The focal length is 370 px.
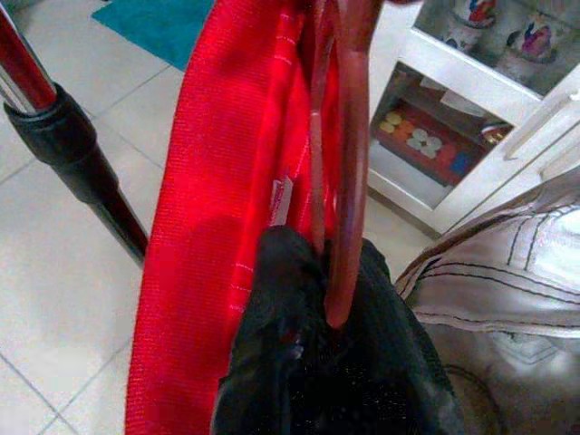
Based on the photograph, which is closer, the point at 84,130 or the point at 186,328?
the point at 186,328

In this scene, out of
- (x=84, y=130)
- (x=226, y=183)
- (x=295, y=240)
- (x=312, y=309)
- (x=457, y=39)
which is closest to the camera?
(x=312, y=309)

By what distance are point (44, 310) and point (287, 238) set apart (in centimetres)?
90.2

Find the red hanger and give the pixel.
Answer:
(342, 137)

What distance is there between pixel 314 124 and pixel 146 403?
9.2 centimetres

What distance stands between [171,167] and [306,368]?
0.264 feet

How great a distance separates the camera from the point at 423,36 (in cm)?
61.6

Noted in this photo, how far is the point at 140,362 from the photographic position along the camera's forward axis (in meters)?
0.095

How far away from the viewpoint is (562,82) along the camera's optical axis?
0.539 metres

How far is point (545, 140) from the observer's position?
617 mm

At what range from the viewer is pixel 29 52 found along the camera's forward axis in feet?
0.539

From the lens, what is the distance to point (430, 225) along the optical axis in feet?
3.086

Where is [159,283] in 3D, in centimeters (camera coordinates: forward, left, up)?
(10.1, 3.6, -1.9)

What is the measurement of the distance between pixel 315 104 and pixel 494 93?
63.8 centimetres

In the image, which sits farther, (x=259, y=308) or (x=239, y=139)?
(x=239, y=139)

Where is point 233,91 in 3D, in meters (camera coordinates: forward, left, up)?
(0.118, 0.018, 0.040)

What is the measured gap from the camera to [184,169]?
11.2 centimetres

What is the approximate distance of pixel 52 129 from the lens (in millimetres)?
188
